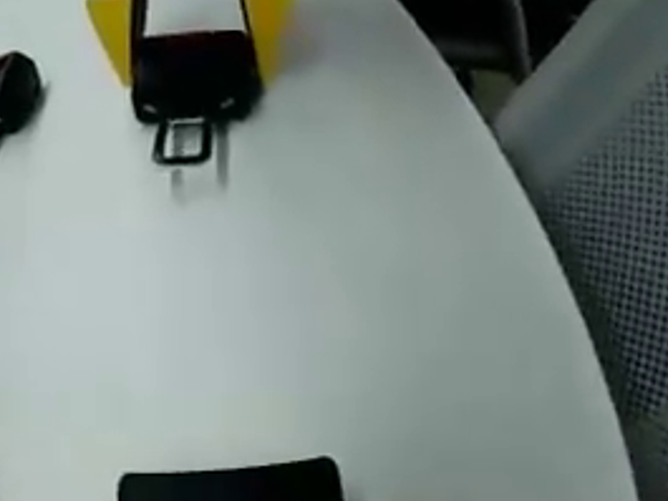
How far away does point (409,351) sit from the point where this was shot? I'd say 15.9 cm.
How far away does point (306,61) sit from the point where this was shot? I'd say 25.0 cm.
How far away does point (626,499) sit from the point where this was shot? I'd say 13.7 cm.
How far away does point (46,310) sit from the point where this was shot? I'd say 15.4 cm.
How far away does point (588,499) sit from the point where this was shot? I'd say 13.6 cm.
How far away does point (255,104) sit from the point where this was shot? I'd say 22.5 cm.
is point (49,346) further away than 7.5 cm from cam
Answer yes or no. Yes
